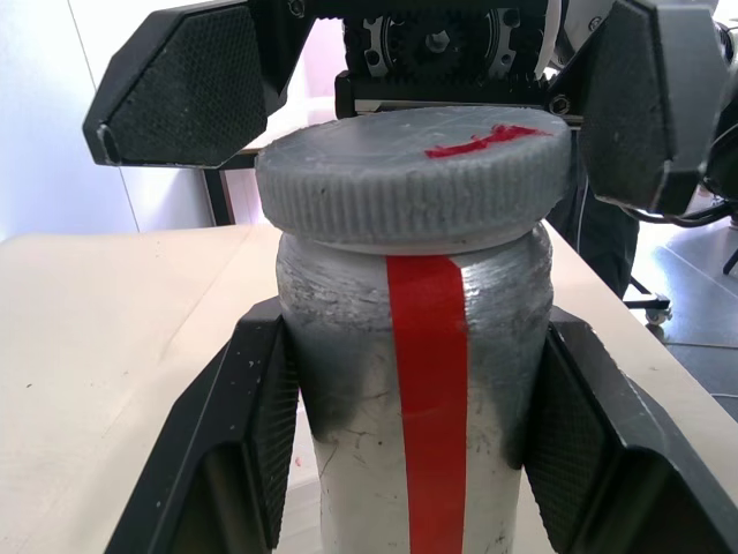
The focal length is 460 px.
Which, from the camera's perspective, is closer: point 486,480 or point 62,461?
point 486,480

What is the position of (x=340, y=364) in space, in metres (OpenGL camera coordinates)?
(-0.004, -0.013, -0.068)

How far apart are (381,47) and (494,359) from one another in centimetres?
9.2

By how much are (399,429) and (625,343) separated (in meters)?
0.365

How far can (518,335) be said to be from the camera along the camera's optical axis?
6.6cm

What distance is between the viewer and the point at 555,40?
0.118 m

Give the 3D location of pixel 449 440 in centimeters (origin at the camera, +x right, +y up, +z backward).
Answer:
(1.2, -2.5, -7.0)

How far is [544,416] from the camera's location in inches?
2.92

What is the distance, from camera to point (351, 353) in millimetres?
66

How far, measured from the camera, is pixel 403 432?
0.227ft

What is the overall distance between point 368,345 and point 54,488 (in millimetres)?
304

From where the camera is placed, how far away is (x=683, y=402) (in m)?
0.306

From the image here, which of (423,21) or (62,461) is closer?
(423,21)

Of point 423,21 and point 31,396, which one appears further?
point 31,396

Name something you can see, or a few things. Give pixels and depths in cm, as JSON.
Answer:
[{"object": "lid", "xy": [415, 173], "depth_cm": 5.5}, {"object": "jar", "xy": [427, 427], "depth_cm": 6.8}]

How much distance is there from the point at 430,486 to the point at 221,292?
0.457m

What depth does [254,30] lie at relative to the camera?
95 millimetres

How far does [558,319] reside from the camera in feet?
0.258
